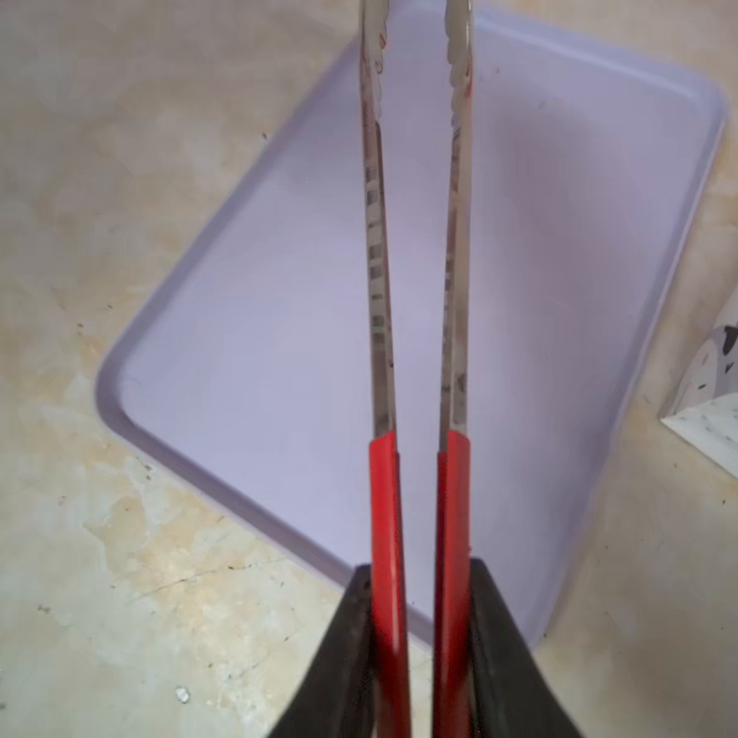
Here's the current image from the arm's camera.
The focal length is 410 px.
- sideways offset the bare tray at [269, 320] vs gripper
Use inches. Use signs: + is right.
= -3.5
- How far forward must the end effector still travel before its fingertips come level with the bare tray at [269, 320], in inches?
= 6.8
